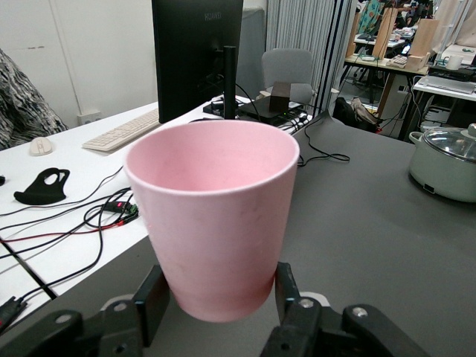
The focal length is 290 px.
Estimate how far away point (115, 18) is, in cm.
214.3
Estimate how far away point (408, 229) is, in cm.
71.6
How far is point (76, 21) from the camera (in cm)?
193.7
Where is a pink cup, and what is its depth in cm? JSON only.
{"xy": [212, 182], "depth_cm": 16.4}
